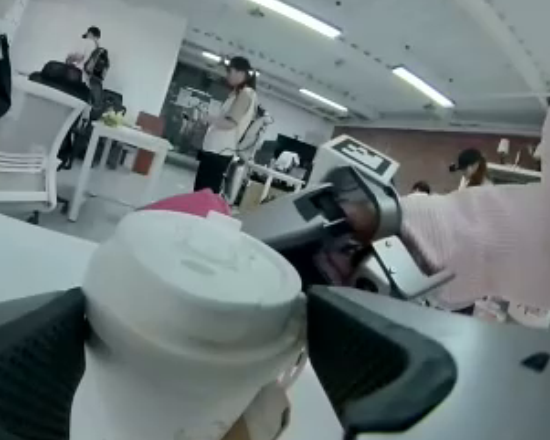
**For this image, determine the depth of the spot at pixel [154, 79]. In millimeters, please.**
~3649 mm

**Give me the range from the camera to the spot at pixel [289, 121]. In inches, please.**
~210.2 in

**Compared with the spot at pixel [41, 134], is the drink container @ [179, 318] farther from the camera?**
No

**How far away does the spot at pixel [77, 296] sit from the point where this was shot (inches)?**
~2.9 in

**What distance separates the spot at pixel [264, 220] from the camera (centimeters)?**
~19.0 cm

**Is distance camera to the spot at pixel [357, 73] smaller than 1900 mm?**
No

